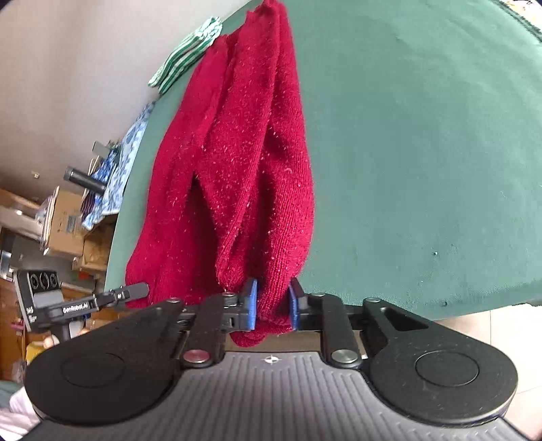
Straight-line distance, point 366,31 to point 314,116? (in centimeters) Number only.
12.2
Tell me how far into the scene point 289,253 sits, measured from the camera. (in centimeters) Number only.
14.9
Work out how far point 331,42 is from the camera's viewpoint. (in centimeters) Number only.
21.4
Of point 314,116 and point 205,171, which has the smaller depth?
point 314,116
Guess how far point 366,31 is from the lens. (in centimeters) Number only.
18.6
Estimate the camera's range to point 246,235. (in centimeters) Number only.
17.8
